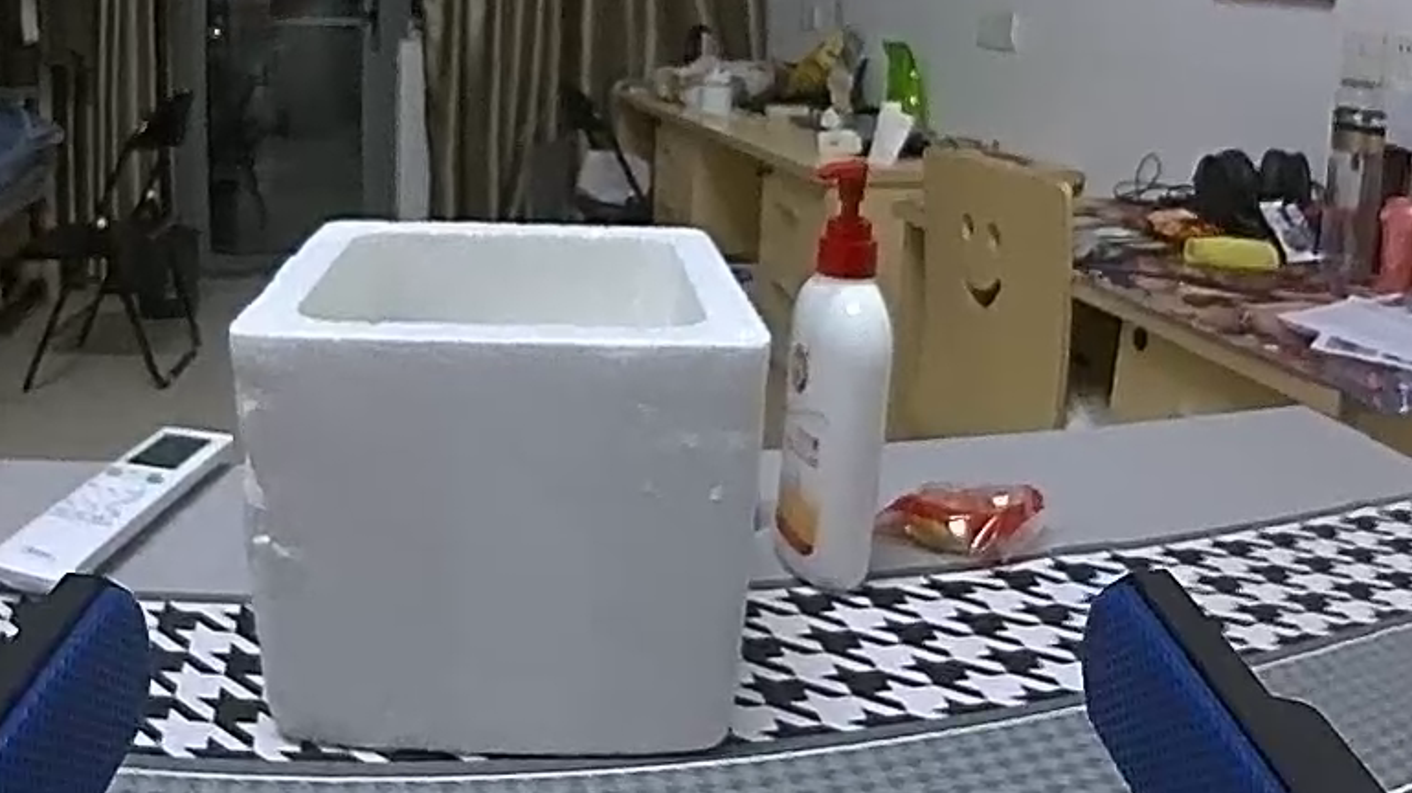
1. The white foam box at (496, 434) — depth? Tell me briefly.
The camera is 35.1 cm from the white foam box at (496, 434).
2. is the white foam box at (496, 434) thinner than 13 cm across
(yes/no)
no
